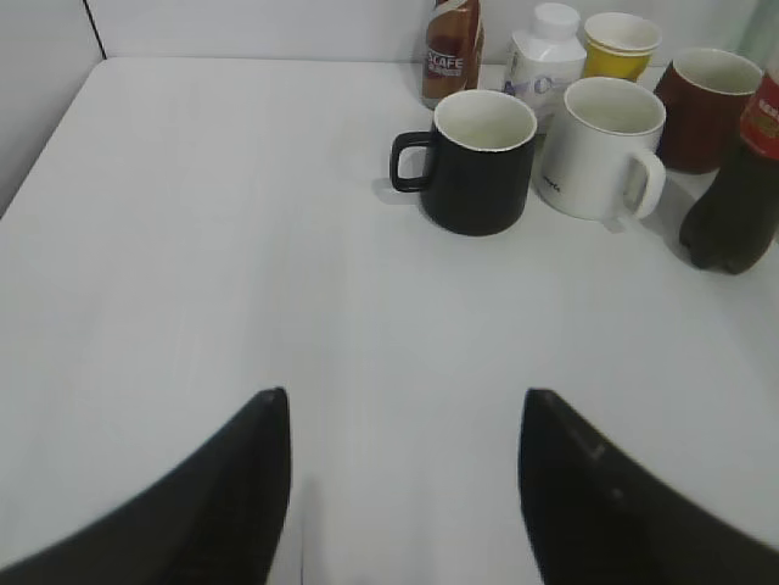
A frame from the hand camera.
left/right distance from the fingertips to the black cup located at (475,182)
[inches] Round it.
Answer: right: 2in
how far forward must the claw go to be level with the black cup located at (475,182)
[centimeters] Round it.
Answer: roughly 34cm
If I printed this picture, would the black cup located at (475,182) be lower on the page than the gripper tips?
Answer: no
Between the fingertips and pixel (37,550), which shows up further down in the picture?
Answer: pixel (37,550)
